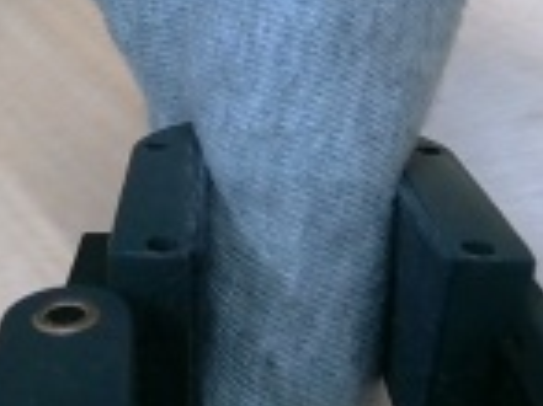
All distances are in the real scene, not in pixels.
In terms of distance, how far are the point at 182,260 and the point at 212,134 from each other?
0.82 inches

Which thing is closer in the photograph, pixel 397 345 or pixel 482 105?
pixel 397 345

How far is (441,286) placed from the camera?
0.243 ft

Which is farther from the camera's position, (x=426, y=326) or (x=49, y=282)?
(x=49, y=282)

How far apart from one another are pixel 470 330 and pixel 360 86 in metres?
0.026

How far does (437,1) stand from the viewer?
0.085 meters

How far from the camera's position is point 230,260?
0.282 feet

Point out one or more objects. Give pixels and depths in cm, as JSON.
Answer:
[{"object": "grey sock", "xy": [278, 75], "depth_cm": 8.2}]

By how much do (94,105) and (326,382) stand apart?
99 mm

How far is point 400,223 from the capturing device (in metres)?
0.085

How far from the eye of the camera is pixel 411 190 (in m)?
0.086

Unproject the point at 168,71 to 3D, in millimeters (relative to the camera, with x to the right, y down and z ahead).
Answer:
(-12, -16, 94)

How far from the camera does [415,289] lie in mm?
81

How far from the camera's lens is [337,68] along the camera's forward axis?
0.269 feet

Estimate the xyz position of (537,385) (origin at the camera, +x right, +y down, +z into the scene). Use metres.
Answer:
(0.021, 0.015, 0.067)

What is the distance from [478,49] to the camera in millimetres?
149

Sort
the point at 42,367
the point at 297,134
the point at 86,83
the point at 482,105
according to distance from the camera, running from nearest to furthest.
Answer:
1. the point at 42,367
2. the point at 297,134
3. the point at 482,105
4. the point at 86,83

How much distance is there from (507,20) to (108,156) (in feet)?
0.263
